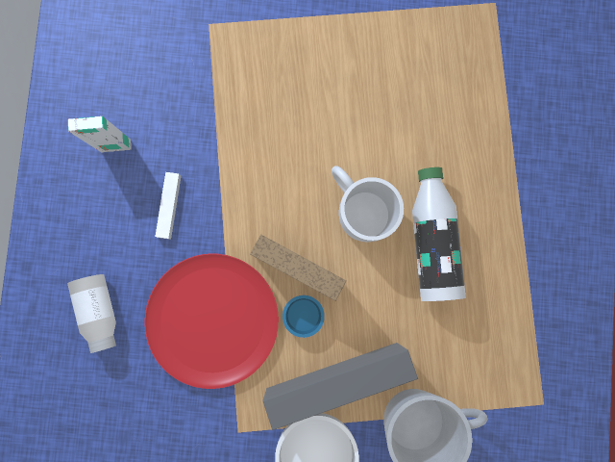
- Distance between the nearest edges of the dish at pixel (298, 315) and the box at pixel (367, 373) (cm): 4.5 cm
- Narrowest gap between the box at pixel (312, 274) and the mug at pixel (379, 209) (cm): 5.1 cm
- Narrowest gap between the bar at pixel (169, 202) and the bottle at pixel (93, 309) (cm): 7.7 cm
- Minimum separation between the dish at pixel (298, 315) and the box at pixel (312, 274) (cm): 0.9 cm
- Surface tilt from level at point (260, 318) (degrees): 2 degrees
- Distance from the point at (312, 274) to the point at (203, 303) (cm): 16.0 cm
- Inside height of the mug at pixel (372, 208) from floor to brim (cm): 6.4 cm
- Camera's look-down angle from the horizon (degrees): 85 degrees
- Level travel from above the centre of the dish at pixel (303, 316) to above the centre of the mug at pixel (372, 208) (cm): 15.0 cm
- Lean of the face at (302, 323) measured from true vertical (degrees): 90 degrees
